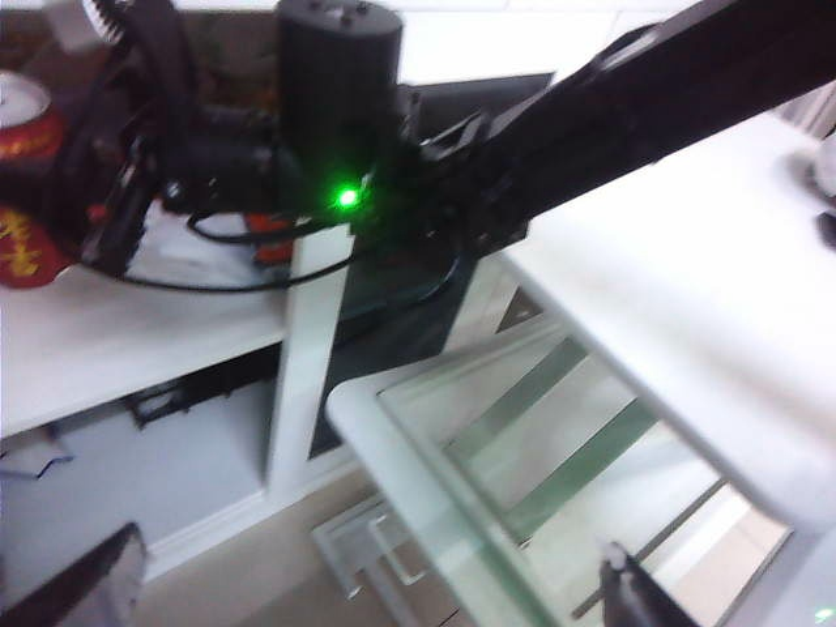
From the end effector fingertips to the red can at x=18, y=234 it is 31.6 cm.
